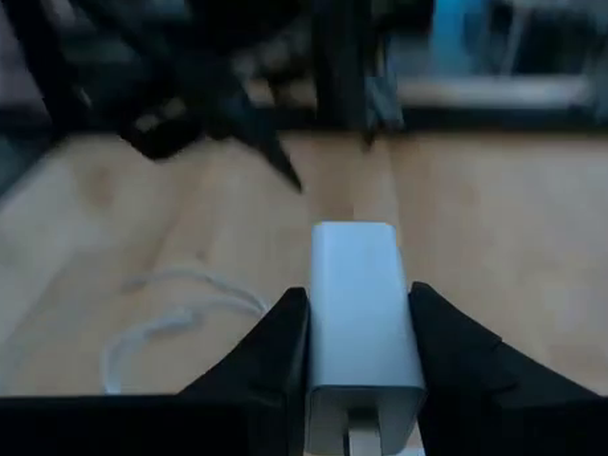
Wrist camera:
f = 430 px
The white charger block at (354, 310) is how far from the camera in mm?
92 millimeters
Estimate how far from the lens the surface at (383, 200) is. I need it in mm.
431 millimeters
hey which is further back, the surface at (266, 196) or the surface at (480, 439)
The surface at (266, 196)
